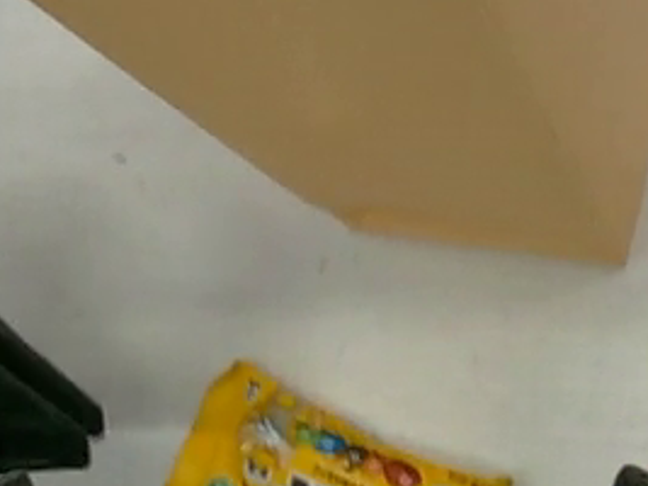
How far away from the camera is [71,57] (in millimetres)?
482

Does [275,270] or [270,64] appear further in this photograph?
[275,270]

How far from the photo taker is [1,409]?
29.0cm

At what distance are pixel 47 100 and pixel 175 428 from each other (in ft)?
0.605

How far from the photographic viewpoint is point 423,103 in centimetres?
24.6

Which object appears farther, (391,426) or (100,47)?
(391,426)

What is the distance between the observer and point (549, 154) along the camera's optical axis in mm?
260

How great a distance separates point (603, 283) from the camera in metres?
0.343

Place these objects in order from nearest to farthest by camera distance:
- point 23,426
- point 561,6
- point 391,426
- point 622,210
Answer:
point 561,6
point 23,426
point 622,210
point 391,426

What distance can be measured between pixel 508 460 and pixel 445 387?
1.43 inches

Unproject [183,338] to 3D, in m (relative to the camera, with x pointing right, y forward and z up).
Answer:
(-0.060, 0.408, -0.041)

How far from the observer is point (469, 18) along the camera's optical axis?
201 mm

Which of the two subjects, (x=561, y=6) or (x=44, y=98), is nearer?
(x=561, y=6)

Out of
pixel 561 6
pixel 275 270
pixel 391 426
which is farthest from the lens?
pixel 275 270

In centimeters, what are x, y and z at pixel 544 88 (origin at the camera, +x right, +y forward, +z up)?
(5.3, 23.4, 3.6)

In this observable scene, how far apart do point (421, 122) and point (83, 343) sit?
0.230 metres

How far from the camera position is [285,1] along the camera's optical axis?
21.1cm

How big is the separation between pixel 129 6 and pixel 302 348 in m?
0.186

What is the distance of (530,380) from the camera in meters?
0.343

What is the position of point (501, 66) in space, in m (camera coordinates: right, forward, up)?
(0.040, 0.218, 0.039)

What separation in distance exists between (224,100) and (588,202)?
11.2cm

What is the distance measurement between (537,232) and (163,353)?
0.563 ft

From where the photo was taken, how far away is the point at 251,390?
0.372m
